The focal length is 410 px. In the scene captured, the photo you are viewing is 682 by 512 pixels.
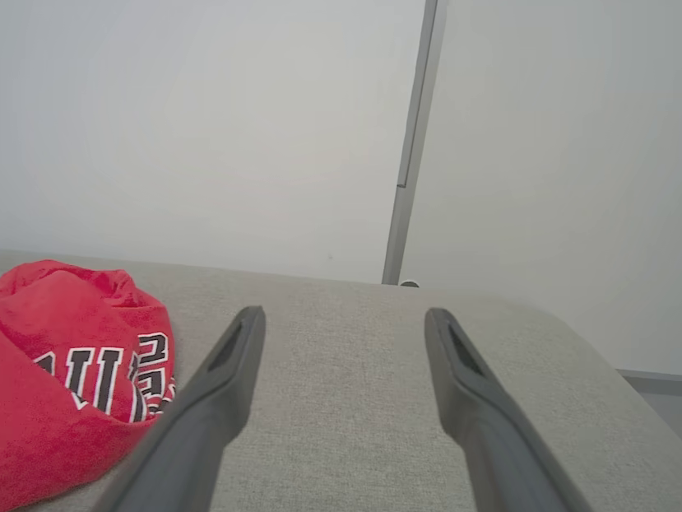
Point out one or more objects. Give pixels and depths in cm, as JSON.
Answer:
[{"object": "garment", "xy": [38, 390], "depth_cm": 21.8}]

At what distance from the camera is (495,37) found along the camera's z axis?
1.890ft

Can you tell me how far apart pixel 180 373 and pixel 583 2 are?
0.69 metres

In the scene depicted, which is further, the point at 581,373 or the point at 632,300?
the point at 632,300

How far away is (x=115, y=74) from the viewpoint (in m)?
0.57

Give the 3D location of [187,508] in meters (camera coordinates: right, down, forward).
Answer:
(-0.025, 0.041, 0.066)

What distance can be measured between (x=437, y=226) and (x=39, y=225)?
67.3cm

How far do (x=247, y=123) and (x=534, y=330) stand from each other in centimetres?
48.5

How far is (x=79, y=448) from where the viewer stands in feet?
0.70

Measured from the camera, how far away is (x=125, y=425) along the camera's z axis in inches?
9.07

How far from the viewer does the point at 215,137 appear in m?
0.62

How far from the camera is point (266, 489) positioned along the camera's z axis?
0.24m

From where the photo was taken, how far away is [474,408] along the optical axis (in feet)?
0.25

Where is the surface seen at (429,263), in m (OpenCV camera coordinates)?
(0.158, 0.015, 0.729)

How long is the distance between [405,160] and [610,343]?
0.57 m

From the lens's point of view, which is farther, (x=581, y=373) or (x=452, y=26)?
(x=452, y=26)

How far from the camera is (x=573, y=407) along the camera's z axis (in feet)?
1.14

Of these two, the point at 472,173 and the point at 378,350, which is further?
the point at 472,173
